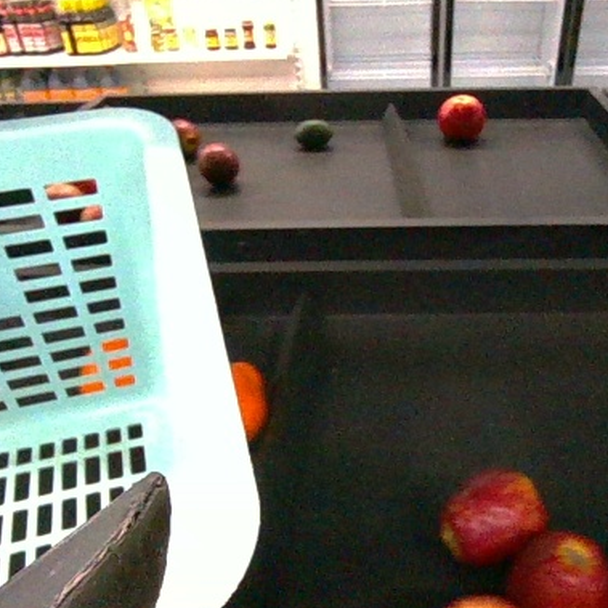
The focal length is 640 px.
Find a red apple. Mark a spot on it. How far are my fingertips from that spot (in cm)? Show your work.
Where the fingertips would meet: at (429, 501), depth ≈ 10.0 cm
Red apple: at (459, 117), depth ≈ 111.0 cm
Ahead = object depth - fingertip depth = 111.0 - 10.0 = 101.0 cm
Right of the fingertips ≈ 13.1 cm
Down from the fingertips ≈ -44.0 cm
Total distance = √(ahead² + right² + down²) = √(101.0² + 13.1² + (-44.0)²) = 110.9 cm
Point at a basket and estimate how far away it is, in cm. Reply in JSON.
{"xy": [28, 368], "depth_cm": 39.3}
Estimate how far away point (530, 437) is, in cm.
67.9
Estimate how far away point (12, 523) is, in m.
0.371
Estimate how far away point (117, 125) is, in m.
0.326
